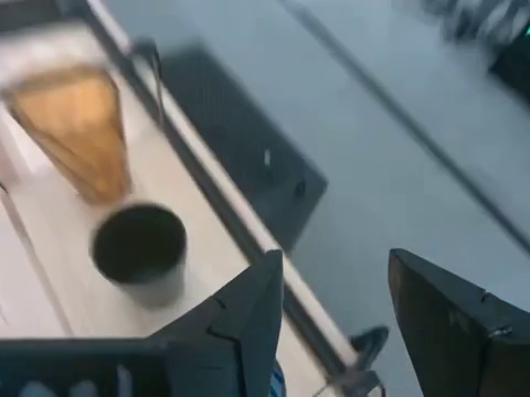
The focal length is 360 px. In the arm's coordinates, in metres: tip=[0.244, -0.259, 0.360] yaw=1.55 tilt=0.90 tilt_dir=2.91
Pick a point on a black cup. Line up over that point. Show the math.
Black cup: at (141, 248)
Where the gripper would land: (231, 361)
Gap right in the image ≈ -0.109 m
Gap up in the image ≈ 0.103 m
Image right, in the arm's axes = (cos(yaw), sin(yaw)) = (cos(1.55), sin(1.55)) = (0.021, 1.000)
Image up, in the arm's axes = (-sin(yaw), cos(yaw)) = (-1.000, 0.021)
Move = gap right * image right + gap up * image up = -0.109 * (0.021, 1.000) + 0.103 * (-1.000, 0.021) = (-0.105, -0.107) m
Target = tip + move = (0.244, -0.259) + (-0.105, -0.107) = (0.139, -0.366) m
Length of the move = sqrt((-0.105)^2 + (-0.107)^2) = 0.150 m
Lined up before the move (within 0.02 m)? 0.150 >= 0.02, so no
